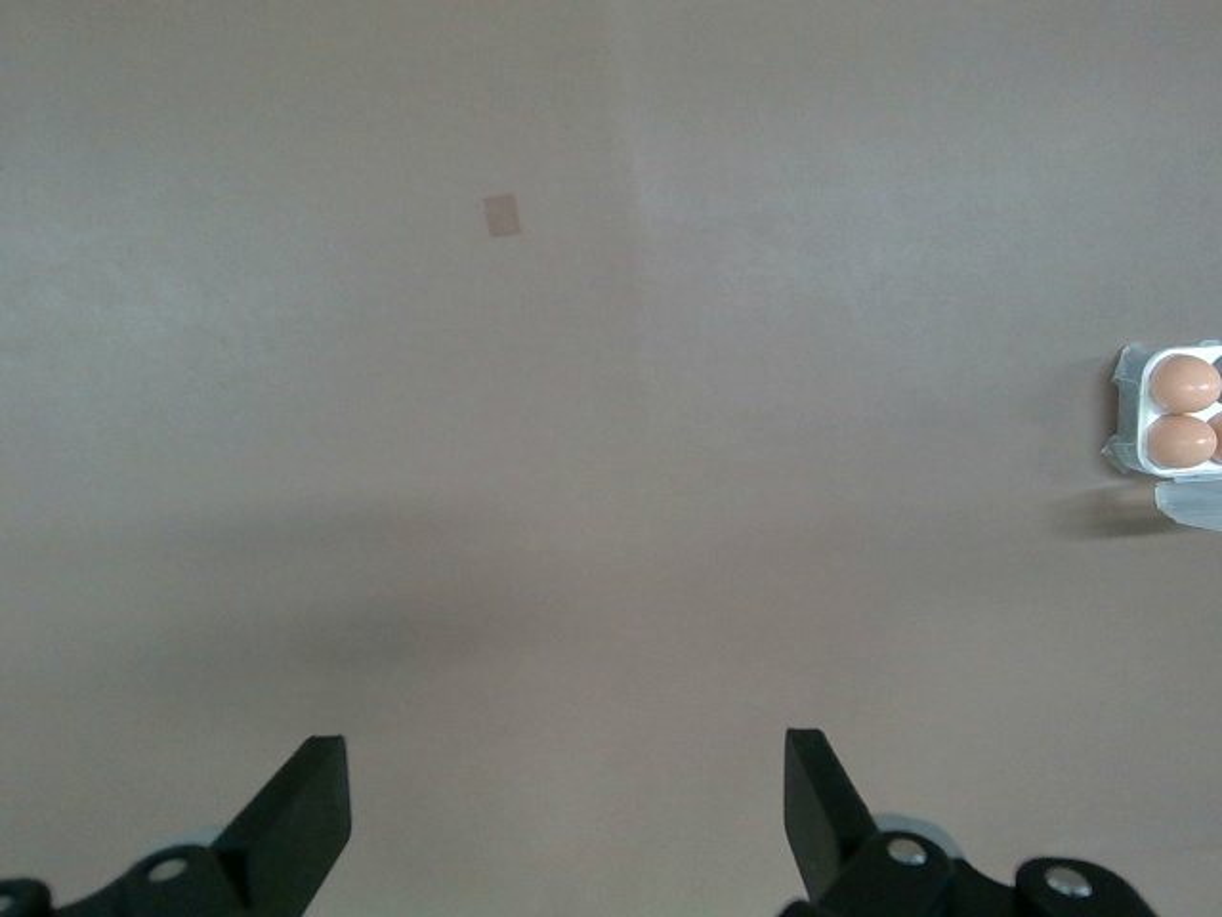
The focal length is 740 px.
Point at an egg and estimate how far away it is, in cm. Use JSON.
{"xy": [1186, 383], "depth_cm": 54.3}
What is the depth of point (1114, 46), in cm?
54.8
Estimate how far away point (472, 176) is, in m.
0.550
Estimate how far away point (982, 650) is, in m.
0.617
